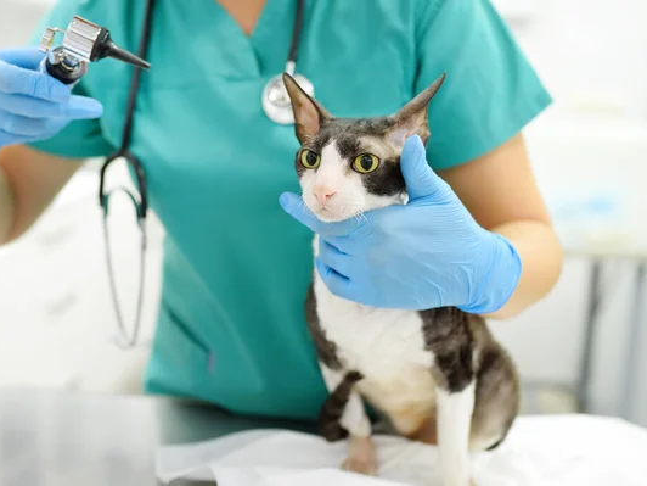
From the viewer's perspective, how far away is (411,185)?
538 millimetres

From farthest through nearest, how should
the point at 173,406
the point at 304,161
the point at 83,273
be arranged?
the point at 83,273
the point at 173,406
the point at 304,161

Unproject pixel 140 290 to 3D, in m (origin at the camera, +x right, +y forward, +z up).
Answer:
(-0.25, 0.90, -0.06)

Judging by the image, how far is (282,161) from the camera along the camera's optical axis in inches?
28.5

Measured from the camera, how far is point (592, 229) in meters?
1.70

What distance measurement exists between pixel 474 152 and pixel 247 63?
279 mm

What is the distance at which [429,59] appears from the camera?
70cm

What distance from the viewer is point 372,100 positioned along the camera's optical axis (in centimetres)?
71

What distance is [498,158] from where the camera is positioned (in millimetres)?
703

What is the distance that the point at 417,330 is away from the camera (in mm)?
585

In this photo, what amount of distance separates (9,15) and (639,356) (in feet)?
6.82

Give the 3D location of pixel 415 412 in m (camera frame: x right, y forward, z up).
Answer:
(0.10, 0.68, -0.18)

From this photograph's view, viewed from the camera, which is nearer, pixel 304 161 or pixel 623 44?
pixel 304 161

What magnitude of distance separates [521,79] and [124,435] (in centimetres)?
65

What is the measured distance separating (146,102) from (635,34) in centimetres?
170

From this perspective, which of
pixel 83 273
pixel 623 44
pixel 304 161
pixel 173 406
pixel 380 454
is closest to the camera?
pixel 304 161

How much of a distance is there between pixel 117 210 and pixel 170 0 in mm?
814

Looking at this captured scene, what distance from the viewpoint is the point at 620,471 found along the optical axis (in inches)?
26.3

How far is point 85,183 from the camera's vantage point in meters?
1.55

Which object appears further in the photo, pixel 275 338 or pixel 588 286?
pixel 588 286

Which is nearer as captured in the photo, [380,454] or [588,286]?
[380,454]

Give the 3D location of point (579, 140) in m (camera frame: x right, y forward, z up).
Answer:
(0.65, 1.68, 0.26)

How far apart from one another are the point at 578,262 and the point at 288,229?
159 centimetres
